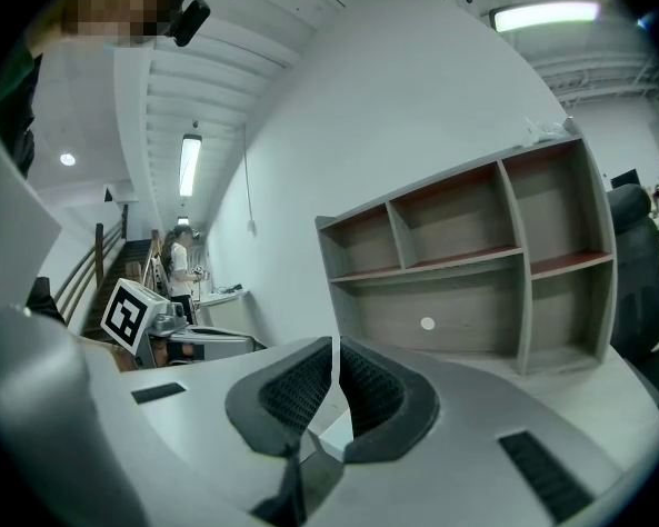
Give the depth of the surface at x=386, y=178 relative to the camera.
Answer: About 58.3 centimeters.
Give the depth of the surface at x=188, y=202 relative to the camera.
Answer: About 269.5 centimeters.
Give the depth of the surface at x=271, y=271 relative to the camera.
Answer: About 134.4 centimeters.
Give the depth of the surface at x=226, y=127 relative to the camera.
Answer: About 145.8 centimeters.
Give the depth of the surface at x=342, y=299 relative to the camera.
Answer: About 70.7 centimeters.
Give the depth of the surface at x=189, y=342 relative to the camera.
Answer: About 14.6 centimeters.
